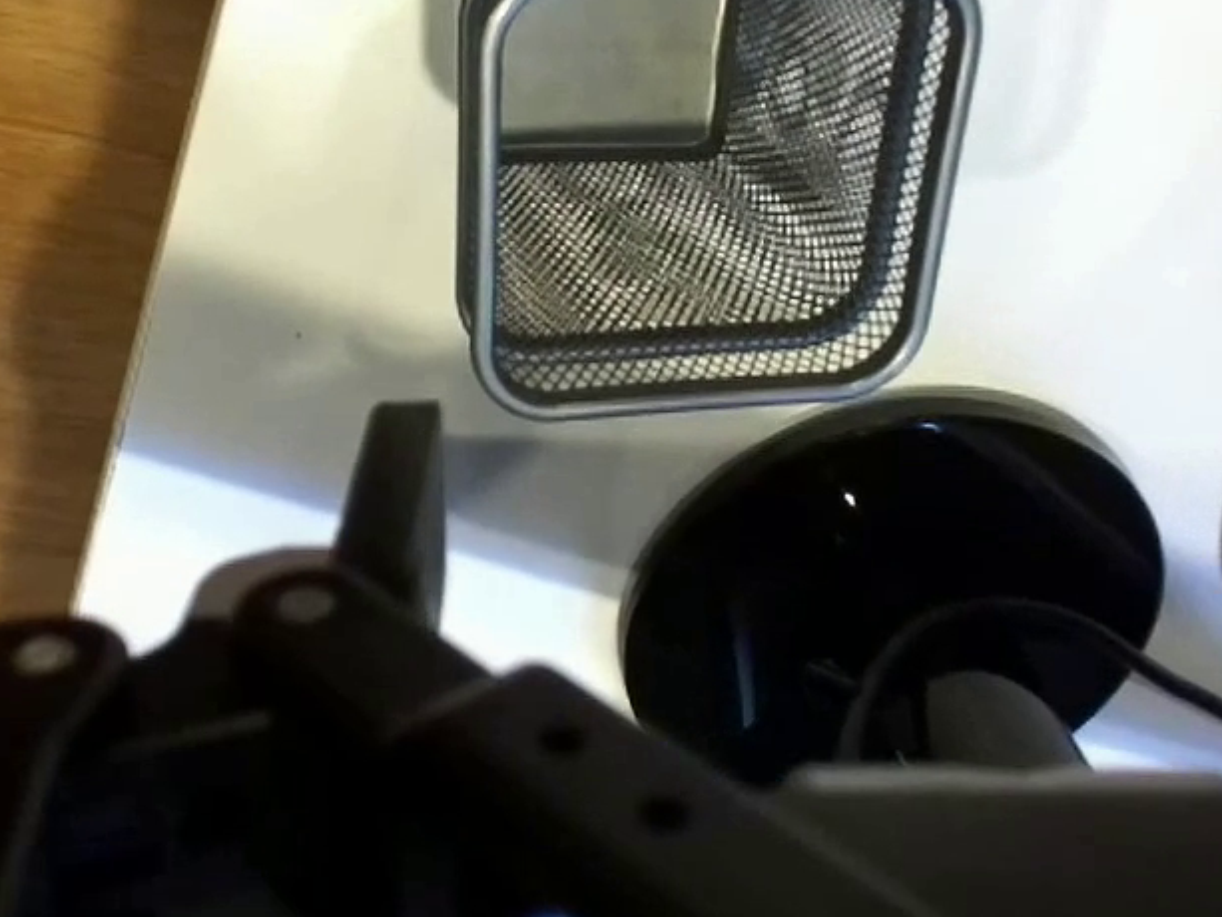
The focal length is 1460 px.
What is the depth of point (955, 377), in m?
0.491
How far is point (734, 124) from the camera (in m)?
0.409
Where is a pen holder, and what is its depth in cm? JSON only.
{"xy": [716, 50], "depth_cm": 41.2}
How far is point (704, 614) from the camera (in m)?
0.501
